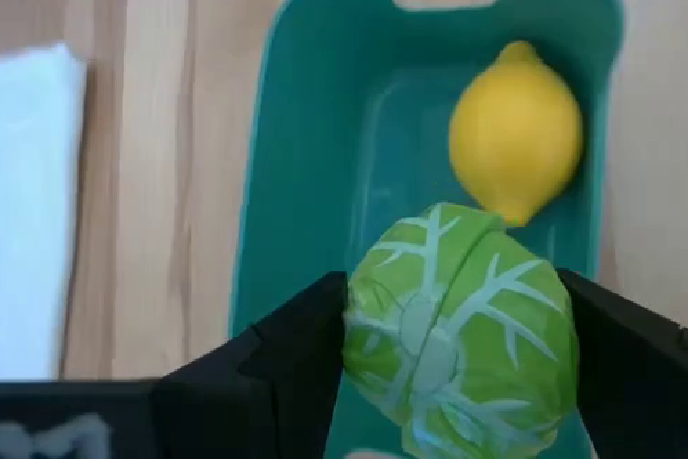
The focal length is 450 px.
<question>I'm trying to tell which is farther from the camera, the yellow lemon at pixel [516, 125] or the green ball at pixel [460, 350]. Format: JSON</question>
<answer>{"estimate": "yellow lemon"}</answer>
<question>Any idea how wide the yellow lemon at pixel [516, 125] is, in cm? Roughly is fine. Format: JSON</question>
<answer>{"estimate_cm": 4}</answer>
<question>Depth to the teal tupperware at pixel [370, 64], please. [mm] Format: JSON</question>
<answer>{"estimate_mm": 176}</answer>
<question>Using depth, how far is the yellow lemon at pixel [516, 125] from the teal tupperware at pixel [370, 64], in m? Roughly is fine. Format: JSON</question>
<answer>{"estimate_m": 0.07}</answer>
